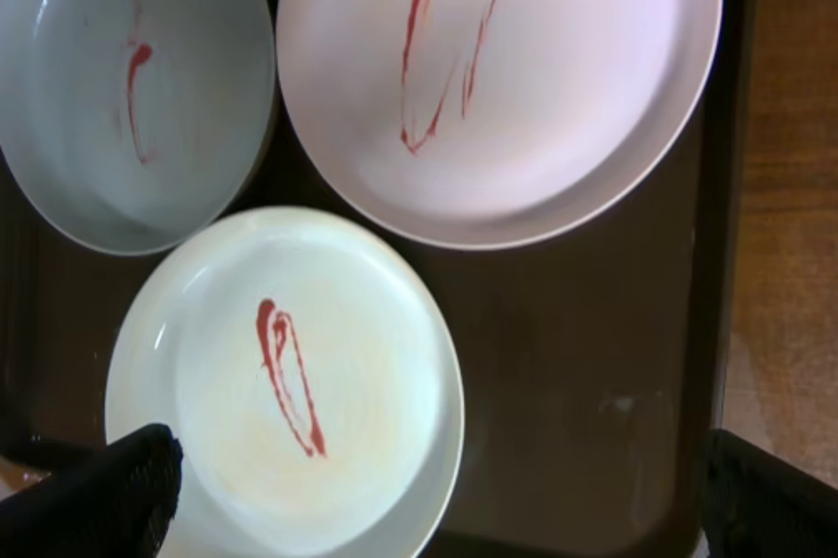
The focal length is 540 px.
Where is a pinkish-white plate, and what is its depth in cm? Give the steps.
Location: (539, 110)
Opposite edges: (286, 104), (695, 104)
Span in pixels = 695 − 286 = 409 px
Real span ≈ 17.8 cm
Distance from the camera = focal length × real span ÷ span in pixels = 540 × 17.8 ÷ 409 = 23.5 cm
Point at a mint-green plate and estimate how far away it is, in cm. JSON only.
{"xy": [105, 110], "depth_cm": 30.9}
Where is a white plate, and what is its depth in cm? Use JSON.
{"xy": [306, 394], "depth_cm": 27.4}
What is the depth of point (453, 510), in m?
0.252
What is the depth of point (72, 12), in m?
0.306
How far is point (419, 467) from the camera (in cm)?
25.5
